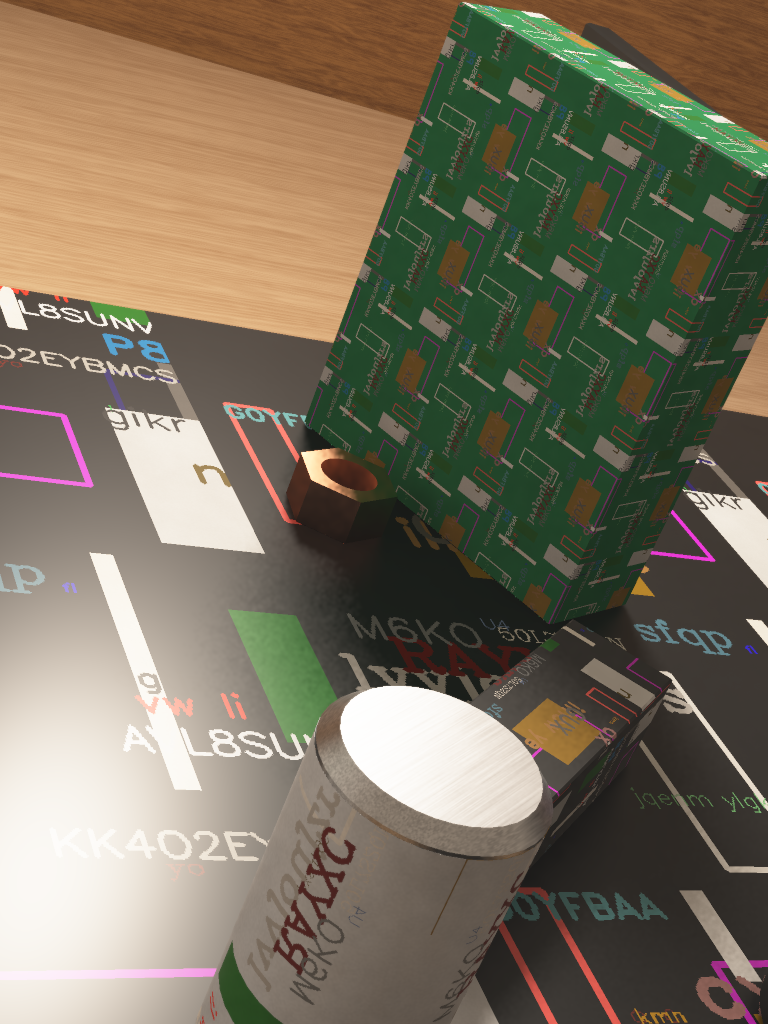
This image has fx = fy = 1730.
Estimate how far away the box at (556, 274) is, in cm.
71.5
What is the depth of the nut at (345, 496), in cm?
70.8
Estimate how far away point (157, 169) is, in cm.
290.4
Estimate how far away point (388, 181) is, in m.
3.298
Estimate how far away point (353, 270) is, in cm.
281.4
